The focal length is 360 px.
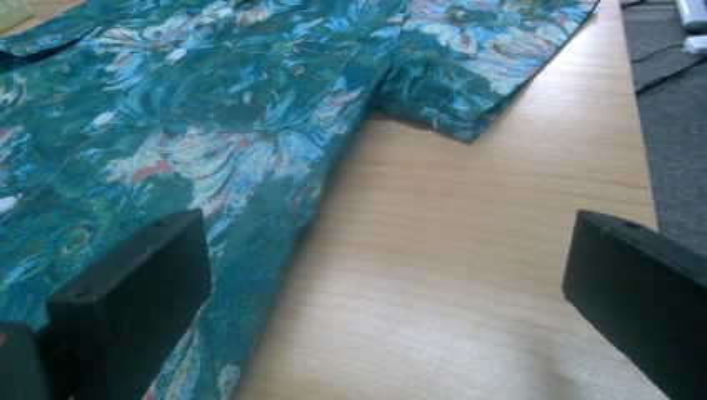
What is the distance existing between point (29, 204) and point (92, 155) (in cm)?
3.9

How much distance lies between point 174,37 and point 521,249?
31.1 centimetres

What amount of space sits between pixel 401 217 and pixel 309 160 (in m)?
0.050

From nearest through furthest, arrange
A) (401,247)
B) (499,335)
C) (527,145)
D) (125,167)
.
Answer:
(499,335), (401,247), (527,145), (125,167)

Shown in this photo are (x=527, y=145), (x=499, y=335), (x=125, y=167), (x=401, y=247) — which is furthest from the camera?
(x=125, y=167)

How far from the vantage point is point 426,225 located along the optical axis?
0.146 metres

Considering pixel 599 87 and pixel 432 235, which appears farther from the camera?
pixel 599 87

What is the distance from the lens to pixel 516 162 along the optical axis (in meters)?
0.158

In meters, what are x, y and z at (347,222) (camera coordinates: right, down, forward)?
(-0.002, 0.010, 0.154)

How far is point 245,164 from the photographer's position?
0.586ft

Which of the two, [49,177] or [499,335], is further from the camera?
[49,177]

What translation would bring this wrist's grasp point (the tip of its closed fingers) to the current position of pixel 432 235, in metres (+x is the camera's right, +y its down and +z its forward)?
(0.023, 0.008, 0.030)

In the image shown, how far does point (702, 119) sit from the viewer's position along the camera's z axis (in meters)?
0.990

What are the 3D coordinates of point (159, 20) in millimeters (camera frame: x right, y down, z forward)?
(-178, -165, 331)

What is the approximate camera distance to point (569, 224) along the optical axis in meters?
0.136

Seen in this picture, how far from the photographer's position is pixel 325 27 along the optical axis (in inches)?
10.66

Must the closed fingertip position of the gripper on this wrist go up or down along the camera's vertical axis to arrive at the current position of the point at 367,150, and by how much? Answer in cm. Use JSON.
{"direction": "up", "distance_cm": 3.1}

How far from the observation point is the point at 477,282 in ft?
0.419

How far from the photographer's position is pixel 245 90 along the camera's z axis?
227 mm

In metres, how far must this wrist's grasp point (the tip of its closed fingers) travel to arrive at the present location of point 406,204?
0.045

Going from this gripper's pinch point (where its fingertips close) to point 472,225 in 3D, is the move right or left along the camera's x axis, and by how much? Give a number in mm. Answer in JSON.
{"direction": "right", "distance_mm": 38}

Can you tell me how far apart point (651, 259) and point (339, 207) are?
11.2 centimetres

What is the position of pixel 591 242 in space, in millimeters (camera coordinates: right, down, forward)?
(52, 9, 79)

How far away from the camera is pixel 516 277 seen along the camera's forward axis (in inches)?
4.98

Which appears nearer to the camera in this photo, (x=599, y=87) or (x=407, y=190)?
(x=407, y=190)

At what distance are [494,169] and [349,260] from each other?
7.5cm

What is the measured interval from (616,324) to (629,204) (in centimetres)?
8.3
